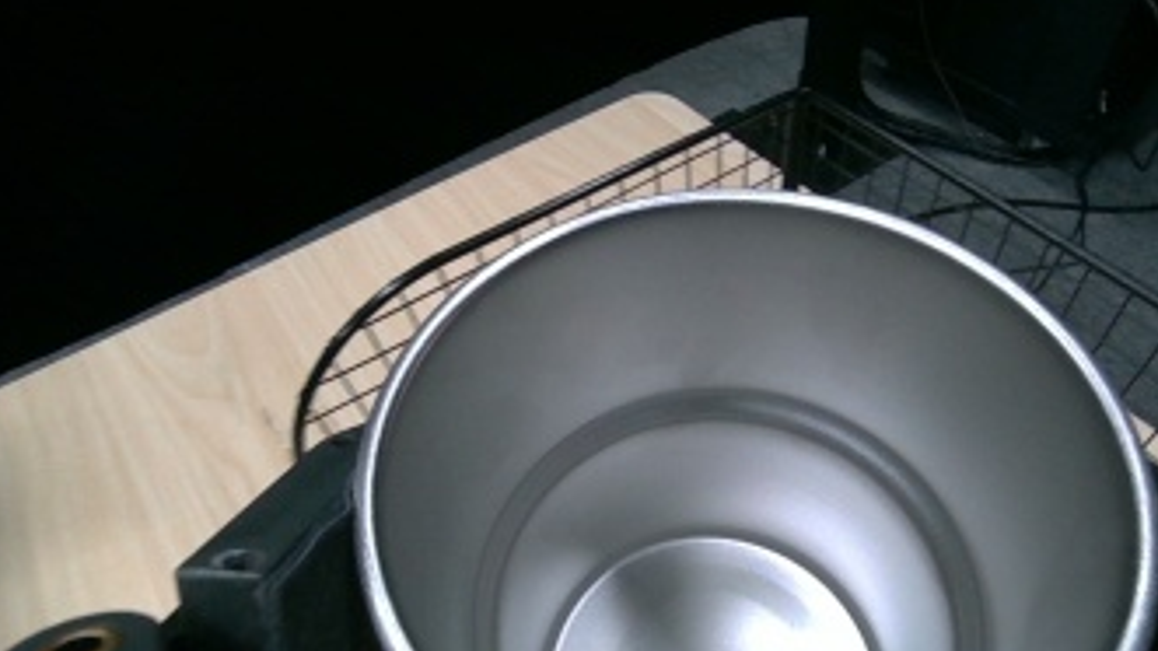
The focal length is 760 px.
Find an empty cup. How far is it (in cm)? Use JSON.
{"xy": [757, 523], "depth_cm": 11.9}
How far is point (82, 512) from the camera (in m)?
0.366
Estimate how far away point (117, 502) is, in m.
0.369
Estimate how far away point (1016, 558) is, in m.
0.082
